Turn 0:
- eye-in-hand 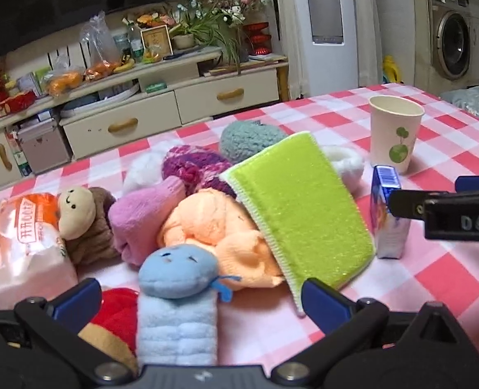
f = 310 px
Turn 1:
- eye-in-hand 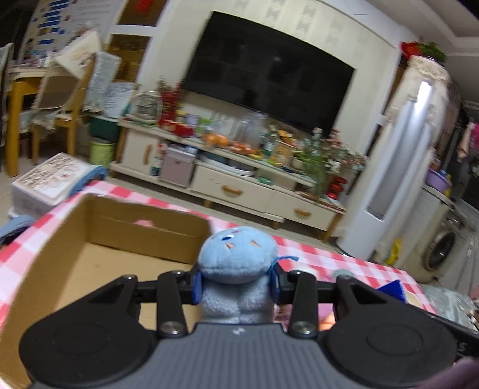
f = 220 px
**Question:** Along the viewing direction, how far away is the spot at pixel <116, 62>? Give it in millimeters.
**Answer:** roughly 1128 mm

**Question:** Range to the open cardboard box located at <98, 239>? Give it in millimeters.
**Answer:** roughly 313 mm

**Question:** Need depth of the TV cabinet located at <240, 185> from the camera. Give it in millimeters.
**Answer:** roughly 1396 mm

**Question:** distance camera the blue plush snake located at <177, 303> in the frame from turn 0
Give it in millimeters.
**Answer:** roughly 161 mm

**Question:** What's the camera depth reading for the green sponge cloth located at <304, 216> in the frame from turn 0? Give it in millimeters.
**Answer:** roughly 218 mm

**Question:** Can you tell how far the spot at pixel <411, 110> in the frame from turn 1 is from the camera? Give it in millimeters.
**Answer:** roughly 1095 mm

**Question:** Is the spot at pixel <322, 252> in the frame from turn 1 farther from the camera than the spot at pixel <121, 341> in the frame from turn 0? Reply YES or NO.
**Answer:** YES

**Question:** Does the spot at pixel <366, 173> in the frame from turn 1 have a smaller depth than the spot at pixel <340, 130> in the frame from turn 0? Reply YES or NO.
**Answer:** NO

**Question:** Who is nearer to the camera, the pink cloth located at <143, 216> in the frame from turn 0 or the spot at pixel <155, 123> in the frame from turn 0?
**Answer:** the pink cloth located at <143, 216> in the frame from turn 0

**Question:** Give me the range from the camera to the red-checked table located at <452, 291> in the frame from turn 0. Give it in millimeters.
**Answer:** roughly 199 mm

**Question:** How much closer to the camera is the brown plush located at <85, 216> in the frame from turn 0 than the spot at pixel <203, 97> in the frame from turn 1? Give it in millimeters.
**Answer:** 1190 mm

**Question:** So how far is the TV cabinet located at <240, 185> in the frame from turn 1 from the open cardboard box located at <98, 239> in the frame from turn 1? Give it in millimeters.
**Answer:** roughly 1128 mm

